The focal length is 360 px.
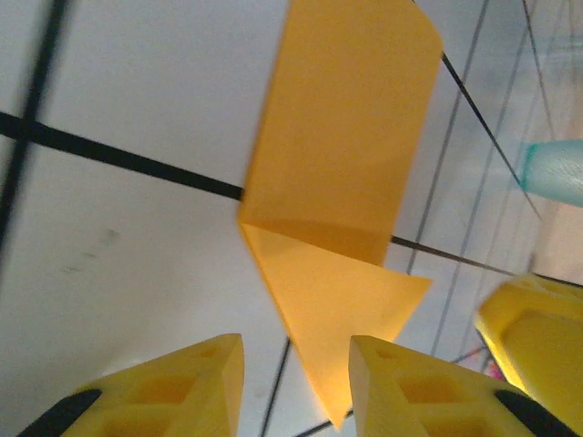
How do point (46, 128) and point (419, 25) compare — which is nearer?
point (46, 128)

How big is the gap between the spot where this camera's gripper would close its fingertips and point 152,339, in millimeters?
39

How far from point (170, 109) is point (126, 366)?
67 mm

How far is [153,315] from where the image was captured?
96 millimetres

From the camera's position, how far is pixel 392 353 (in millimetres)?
79

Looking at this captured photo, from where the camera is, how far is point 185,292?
0.102 metres

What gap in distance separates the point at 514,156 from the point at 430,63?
23.2 cm

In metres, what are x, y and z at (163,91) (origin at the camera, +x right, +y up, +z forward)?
(-0.030, 0.030, 0.085)

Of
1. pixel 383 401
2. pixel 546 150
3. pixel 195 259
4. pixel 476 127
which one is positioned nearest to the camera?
pixel 383 401

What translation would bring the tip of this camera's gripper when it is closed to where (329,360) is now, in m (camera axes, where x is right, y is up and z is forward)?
(0.016, -0.029, 0.069)

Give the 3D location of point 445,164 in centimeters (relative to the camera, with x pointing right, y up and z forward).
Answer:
(9.8, 3.5, 22.5)

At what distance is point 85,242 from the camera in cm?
7.9

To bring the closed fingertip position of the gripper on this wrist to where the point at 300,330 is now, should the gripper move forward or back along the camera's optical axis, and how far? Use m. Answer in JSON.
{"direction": "forward", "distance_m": 0.050}

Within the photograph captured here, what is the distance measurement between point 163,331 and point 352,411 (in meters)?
0.147

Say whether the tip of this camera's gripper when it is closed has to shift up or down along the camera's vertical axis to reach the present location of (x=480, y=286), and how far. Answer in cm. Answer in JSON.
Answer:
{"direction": "down", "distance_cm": 3.3}

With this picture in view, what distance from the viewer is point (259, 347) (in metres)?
0.131

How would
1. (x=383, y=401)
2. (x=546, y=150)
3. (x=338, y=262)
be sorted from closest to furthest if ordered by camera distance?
(x=383, y=401) → (x=338, y=262) → (x=546, y=150)

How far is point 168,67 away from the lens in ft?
0.276

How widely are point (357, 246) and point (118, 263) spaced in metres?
0.107

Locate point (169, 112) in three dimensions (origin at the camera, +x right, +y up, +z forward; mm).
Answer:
(-29, 26, 87)

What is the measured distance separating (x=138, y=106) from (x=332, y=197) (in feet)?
0.269

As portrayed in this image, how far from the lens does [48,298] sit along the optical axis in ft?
0.250

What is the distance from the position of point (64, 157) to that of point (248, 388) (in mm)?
100

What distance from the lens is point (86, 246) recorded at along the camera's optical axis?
80 millimetres

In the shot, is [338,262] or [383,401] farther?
[338,262]

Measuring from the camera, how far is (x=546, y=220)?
0.625 meters

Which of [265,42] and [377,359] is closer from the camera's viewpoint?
[377,359]
